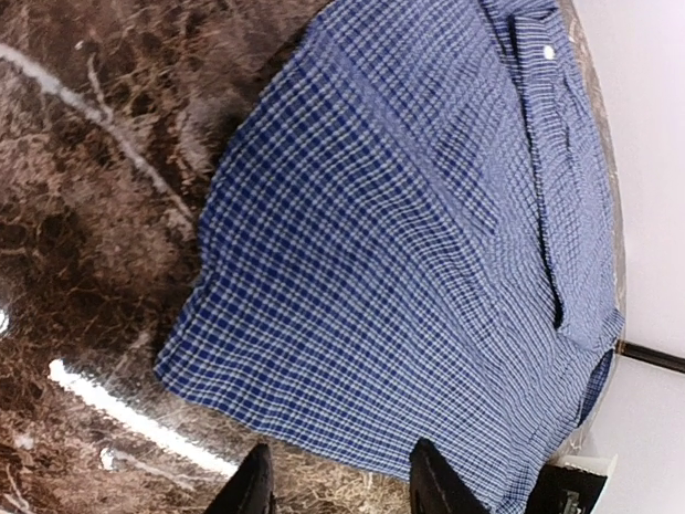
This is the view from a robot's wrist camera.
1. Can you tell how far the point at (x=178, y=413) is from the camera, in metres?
0.145 m
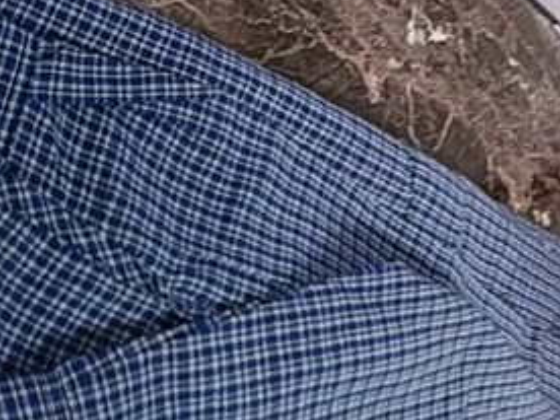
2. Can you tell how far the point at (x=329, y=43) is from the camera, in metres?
0.335 m
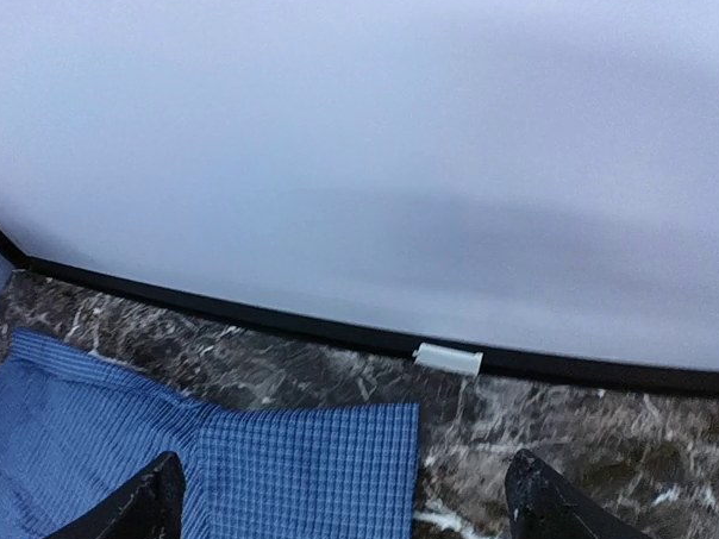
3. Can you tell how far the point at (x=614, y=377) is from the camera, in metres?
0.329 m
